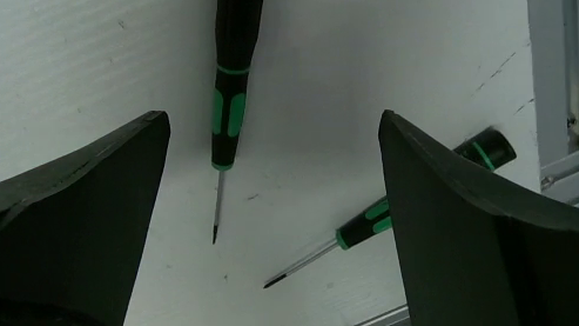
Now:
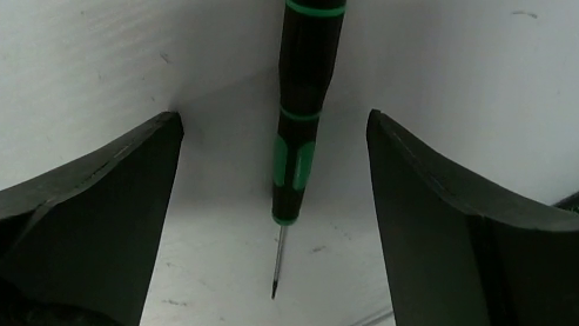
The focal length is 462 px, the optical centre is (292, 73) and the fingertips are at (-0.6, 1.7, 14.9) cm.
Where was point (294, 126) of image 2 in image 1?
[228, 80]
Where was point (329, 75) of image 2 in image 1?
[255, 37]
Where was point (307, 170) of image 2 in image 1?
[239, 118]
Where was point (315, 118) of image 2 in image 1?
[245, 72]
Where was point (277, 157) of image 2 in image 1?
[215, 108]
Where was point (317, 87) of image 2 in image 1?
[246, 46]
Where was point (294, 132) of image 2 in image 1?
[228, 84]
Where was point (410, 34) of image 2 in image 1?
[319, 8]
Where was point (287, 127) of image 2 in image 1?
[223, 82]
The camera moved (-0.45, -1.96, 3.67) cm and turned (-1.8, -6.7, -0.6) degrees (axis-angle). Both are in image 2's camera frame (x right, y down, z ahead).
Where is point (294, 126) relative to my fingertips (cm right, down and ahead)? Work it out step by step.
Match in image 1: (228, 80)
Lens distortion: small
With the camera's turn undone = (228, 80) rotated by (1.8, 6.7, 0.6) degrees = (282, 65)
Shift in y = 65 - 126 = -61 px
Pixels from centre = 65 - 73 = -8 px
Depth = (focal length * move down - pixels from centre * move ahead) / shift = (462 * (-1.96) - (-8) * 3.67) / (-61) = (-905.52 - (-29.36)) / (-61) = -876.16 / (-61) = 14.4 cm
Right of the camera = (x - centre x) * depth / focal length = (294 - 292) * 14.4 / 462 = 0.1 cm
Down from the camera = (y - centre y) * depth / focal length = (126 - 73) * 14.4 / 462 = 1.7 cm
From the fingertips = (right, down, depth) - fingertips = (0.1, 1.7, 14.4) - (-0.6, 1.7, 14.9) = (0.7, 0.0, -0.5) cm
Is that point where the fingertips would close? yes
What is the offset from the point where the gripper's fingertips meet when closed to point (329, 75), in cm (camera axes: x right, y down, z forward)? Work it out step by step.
Match in image 1: (255, 37)
Lens distortion: small
With the camera's turn undone = (255, 37) rotated by (1.8, 6.7, 0.6) degrees = (310, 22)
Shift in y = 22 - 75 = -53 px
Pixels from centre = 22 - 73 = -51 px
Depth = (focal length * move down - pixels from centre * move ahead) / shift = (462 * (-1.96) - (-51) * 3.67) / (-53) = (-905.52 - (-187.17)) / (-53) = -718.35 / (-53) = 13.6 cm
Right of the camera = (x - centre x) * depth / focal length = (329 - 292) * 13.6 / 462 = 1.1 cm
Down from the camera = (y - centre y) * depth / focal length = (75 - 73) * 13.6 / 462 = 0.1 cm
From the fingertips = (right, down, depth) - fingertips = (1.1, 0.1, 13.6) - (-0.6, 1.7, 14.9) = (1.7, -1.6, -1.3) cm
Is that point where the fingertips would close? no
